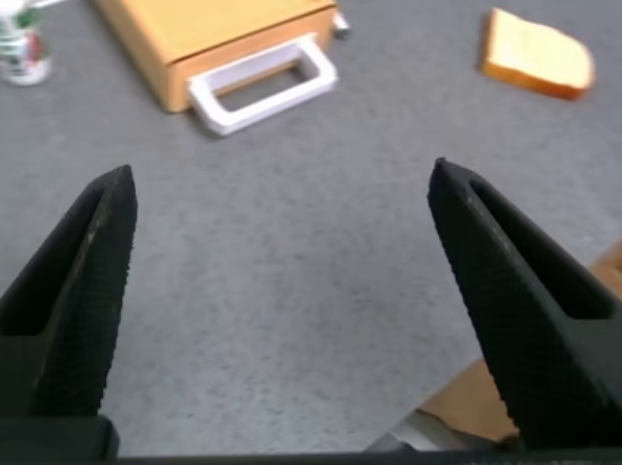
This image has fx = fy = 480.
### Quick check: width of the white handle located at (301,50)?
about 6.5 centimeters

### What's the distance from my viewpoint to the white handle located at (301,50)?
about 50.0 centimeters

